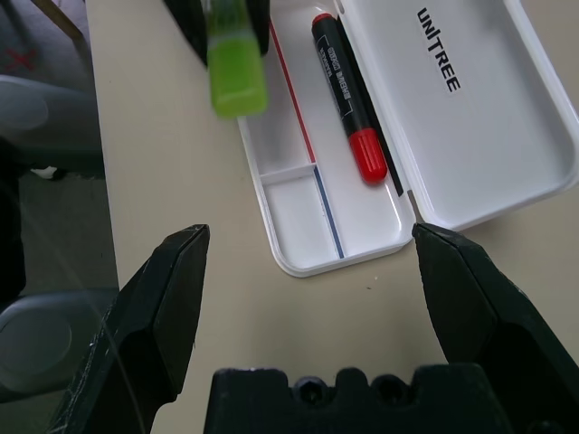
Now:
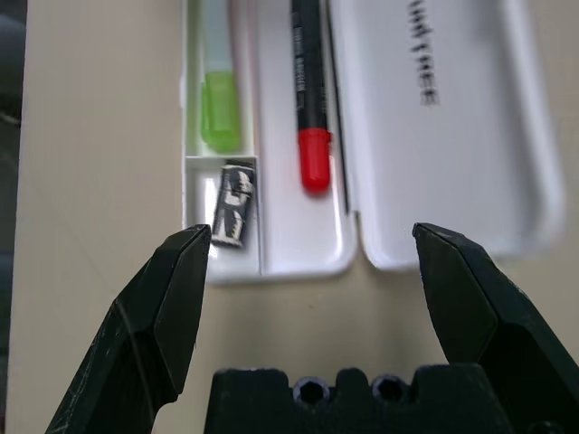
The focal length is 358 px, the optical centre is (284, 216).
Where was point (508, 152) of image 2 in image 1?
[530, 113]
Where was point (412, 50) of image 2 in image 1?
[428, 49]
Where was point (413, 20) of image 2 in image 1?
[424, 25]
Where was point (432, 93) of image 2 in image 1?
[454, 81]
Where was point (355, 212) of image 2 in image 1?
[409, 191]
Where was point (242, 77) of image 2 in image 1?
[287, 102]
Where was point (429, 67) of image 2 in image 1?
[445, 60]
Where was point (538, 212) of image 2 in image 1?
[566, 153]
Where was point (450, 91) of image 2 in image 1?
[469, 76]
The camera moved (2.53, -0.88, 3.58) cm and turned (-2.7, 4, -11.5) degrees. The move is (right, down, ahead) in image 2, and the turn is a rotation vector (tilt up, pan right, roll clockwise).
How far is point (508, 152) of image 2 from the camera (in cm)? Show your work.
Match in image 1: (530, 113)
Lens distortion: small
With the camera's turn undone = (530, 113) rotated by (2.7, -4, 11.5) degrees = (514, 147)
Disparity in x = 514 - 508 = 6 px, too small to triangulate
Depth ~ 12.3 cm
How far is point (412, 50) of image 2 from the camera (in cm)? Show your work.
Match in image 1: (428, 49)
Lens distortion: small
With the camera's turn undone = (428, 49) rotated by (2.7, -4, 11.5) degrees = (434, 63)
Disparity in x = 434 - 412 = 22 px
Pixels from centre = 434 - 284 = 150 px
Depth = (focal length * move right - pixels from centre * move ahead) / disparity = (358 * 2.53 - 150 * 3.58) / 22 = (905.74 - 537) / 22 = 368.74 / 22 = 16.8 cm
